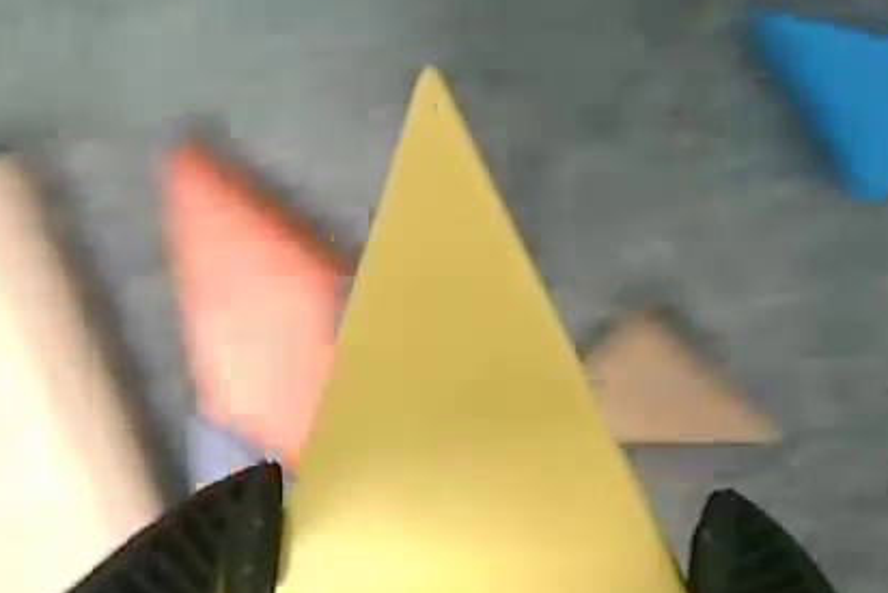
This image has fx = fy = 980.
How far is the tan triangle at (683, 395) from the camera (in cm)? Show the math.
Physical size ≈ 1.9 cm
Edge pixels: (636, 443), (712, 367)
Size in the image = √((712 - 636)² + (443 - 367)²) = 107 px
Distance = focal length · physical size / size in the image = 980 · 1.9 / 107 = 17.4 cm
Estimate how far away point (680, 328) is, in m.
0.176
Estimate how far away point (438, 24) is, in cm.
15.7
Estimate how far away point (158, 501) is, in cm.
19.2
